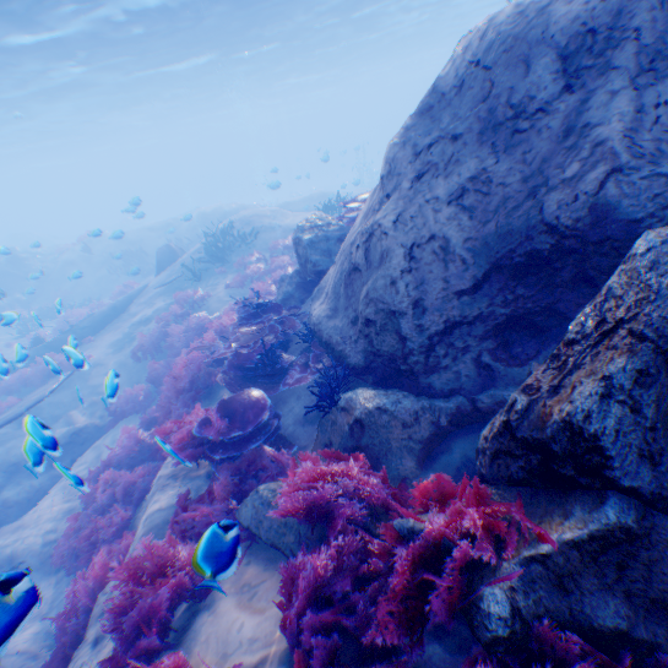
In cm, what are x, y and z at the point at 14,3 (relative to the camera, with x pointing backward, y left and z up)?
(-1565, 1225, 1271)

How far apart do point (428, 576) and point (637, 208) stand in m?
3.39

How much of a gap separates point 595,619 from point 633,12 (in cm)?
515

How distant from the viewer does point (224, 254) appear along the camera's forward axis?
16749mm

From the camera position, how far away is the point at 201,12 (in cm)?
2093

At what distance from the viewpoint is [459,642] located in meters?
2.76

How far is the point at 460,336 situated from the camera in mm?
4942

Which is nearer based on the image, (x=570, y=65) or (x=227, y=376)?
(x=570, y=65)

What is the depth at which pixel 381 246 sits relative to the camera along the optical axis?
17.7 feet

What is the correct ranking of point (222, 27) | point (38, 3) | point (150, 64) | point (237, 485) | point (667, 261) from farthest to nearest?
point (150, 64)
point (222, 27)
point (38, 3)
point (237, 485)
point (667, 261)

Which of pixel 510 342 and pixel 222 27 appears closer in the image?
pixel 510 342

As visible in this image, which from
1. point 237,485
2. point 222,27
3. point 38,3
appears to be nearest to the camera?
point 237,485

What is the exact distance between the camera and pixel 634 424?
7.61ft

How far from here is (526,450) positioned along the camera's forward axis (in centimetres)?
294

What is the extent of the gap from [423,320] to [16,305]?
93.8 feet

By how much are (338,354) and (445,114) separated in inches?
148

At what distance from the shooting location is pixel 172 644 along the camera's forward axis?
363 centimetres

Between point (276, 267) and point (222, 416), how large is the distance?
31.6 feet

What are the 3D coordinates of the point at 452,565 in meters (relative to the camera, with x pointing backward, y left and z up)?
(-2.54, -0.79, -1.52)

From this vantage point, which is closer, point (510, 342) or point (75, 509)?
point (510, 342)

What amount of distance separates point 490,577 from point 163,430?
541 centimetres

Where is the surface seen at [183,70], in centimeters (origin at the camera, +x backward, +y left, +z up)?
(-3114, 1166, 2050)

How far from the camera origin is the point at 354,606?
2.96 meters
